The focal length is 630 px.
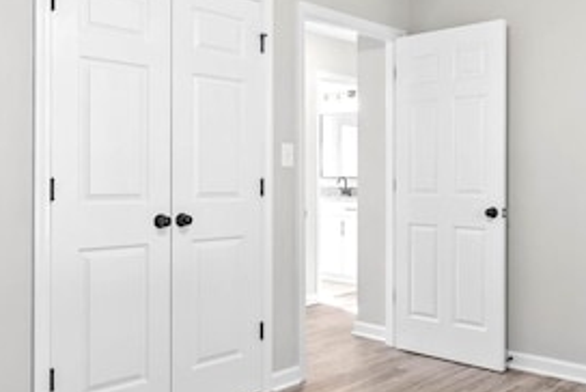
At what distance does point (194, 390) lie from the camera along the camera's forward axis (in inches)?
134

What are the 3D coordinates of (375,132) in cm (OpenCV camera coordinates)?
(63, -47, 461)

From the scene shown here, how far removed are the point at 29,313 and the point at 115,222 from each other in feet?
1.64

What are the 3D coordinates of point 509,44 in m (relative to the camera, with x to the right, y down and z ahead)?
(1.41, -0.99, 3.89)

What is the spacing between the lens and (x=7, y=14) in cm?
282

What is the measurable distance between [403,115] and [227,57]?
1.41 meters

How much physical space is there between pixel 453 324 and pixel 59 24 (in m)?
2.80

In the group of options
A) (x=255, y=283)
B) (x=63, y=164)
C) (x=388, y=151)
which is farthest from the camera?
(x=388, y=151)

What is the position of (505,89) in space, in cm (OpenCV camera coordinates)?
(134, -67, 380)

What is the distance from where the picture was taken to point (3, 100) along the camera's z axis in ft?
9.25

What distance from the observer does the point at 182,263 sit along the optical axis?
335cm

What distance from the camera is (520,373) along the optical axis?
3762 mm

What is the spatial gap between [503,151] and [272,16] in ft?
5.23

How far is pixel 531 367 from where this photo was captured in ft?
12.4

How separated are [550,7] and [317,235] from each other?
3.72 metres

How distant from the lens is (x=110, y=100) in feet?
10.1

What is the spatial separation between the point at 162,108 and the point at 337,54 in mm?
3487

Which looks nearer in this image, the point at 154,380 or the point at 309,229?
the point at 154,380

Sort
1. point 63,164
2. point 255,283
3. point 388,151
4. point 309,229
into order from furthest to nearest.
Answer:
point 309,229 > point 388,151 > point 255,283 > point 63,164

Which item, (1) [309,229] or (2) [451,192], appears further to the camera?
(1) [309,229]

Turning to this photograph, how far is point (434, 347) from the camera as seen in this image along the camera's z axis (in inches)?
165

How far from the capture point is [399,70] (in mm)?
4344

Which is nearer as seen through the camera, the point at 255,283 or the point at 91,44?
the point at 91,44
